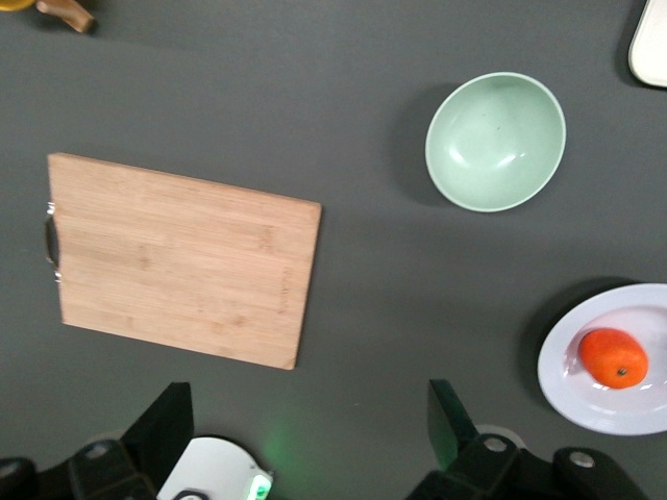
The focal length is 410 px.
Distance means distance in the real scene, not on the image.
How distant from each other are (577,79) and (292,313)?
419 mm

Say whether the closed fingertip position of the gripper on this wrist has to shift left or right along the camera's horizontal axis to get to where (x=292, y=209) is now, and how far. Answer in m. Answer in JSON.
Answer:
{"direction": "left", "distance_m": 0.042}

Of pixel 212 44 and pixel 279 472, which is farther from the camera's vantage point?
pixel 279 472

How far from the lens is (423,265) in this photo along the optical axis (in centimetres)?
50.4

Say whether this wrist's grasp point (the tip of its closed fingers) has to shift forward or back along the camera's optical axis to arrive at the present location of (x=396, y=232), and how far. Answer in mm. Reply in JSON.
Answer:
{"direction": "forward", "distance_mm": 328}

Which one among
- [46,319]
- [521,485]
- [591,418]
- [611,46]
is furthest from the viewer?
[46,319]

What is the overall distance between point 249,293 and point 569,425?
490 millimetres

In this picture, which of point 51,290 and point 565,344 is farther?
point 51,290

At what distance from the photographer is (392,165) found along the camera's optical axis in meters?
0.464

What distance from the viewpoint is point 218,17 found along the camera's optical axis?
1.390 feet

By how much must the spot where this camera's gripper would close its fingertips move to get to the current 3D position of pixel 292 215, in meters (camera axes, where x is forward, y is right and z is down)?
(0.316, -0.042, -0.109)

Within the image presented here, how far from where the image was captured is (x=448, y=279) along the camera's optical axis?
0.508 m

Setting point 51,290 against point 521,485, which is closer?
point 521,485

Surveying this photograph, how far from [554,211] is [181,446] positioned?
1.524 feet

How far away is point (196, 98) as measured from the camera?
0.454 meters

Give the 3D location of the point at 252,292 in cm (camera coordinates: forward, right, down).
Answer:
(52.1, -10.8, 4.9)

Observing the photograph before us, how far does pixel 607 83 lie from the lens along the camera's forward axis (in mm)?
418

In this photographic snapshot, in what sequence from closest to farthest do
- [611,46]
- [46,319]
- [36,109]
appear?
[611,46]
[36,109]
[46,319]

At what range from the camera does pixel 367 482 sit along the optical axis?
2.097 feet

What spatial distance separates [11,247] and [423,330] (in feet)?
1.845

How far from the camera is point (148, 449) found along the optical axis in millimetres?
117

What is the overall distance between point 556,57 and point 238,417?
0.619 meters

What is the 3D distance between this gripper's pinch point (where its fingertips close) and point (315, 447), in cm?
51.6

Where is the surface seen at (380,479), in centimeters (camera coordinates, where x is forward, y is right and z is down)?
(63.5, 7.0, 35.6)

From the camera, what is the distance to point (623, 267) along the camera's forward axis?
0.485 meters

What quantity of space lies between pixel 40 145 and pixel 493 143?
533mm

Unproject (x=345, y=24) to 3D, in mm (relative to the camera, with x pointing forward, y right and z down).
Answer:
(417, 9, -240)
